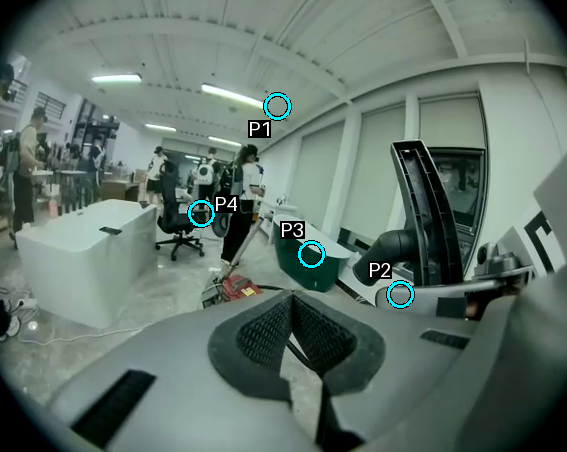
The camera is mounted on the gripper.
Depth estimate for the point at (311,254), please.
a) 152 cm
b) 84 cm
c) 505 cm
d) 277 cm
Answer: a) 152 cm
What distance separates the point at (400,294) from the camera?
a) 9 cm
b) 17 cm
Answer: a) 9 cm
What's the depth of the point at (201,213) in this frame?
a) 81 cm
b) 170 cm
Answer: b) 170 cm
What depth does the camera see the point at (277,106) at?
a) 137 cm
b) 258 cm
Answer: b) 258 cm
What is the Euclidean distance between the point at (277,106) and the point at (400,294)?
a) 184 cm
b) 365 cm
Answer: b) 365 cm
